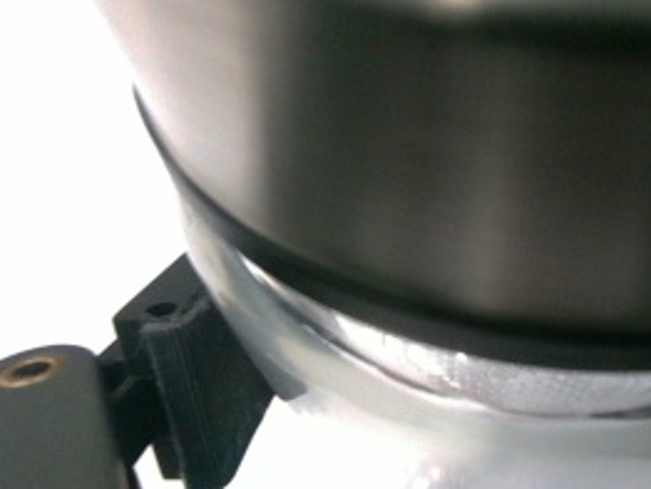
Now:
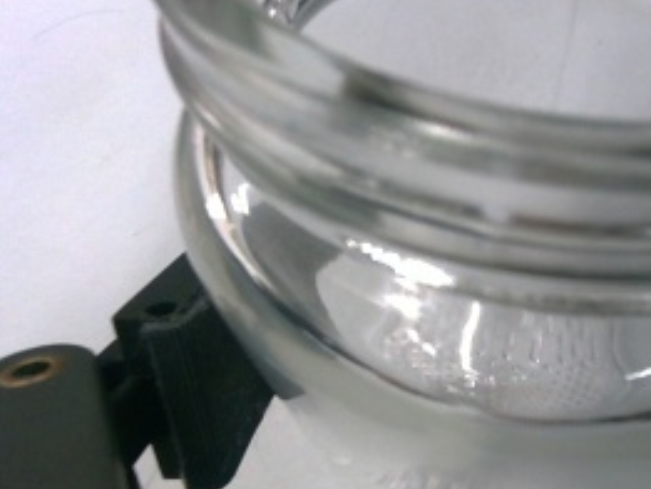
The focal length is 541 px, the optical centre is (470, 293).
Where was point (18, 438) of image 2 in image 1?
on the gripper
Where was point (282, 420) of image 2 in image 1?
hidden
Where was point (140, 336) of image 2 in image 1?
on the gripper
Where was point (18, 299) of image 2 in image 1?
out of view
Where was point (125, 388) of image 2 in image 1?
on the gripper
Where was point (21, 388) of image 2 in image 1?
on the gripper
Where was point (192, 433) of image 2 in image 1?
on the gripper
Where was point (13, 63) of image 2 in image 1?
out of view
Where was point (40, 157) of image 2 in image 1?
out of view
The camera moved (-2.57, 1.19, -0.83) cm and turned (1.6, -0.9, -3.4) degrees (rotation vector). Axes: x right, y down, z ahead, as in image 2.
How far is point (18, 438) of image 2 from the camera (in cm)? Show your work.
In image 1: it moves with the camera, so can't triangulate
Depth by eye ~ 5.8 cm
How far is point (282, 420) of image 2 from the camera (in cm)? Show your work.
In image 1: hidden, so can't triangulate
Depth by eye ~ 17.2 cm
